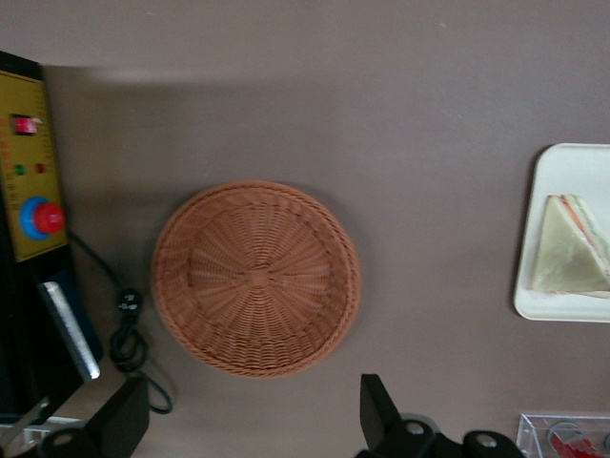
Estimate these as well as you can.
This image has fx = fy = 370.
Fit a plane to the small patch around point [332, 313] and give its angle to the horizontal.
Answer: 54°
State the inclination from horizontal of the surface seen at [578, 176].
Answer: 1°
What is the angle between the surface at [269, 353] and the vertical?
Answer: 38°
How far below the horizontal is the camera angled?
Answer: 78°
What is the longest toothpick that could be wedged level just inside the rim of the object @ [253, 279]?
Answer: 272 millimeters
